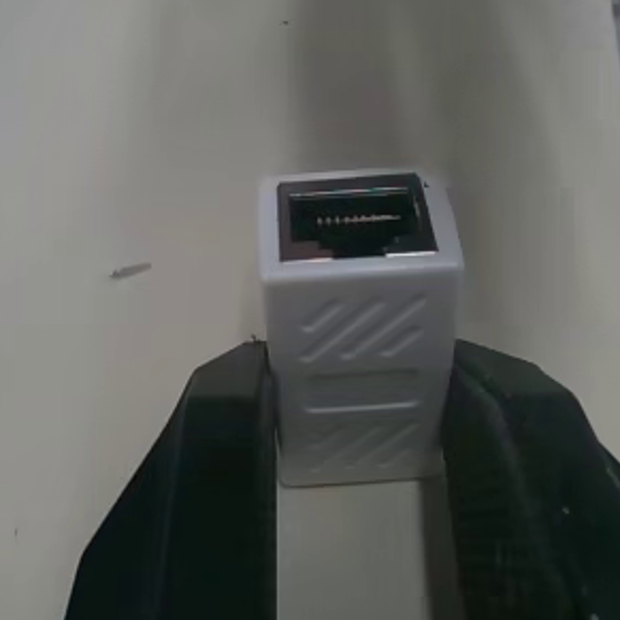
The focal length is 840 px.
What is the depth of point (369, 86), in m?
0.163
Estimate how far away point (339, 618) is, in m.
0.091
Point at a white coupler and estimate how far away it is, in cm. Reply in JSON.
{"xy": [352, 322], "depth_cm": 8.7}
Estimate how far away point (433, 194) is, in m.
0.093
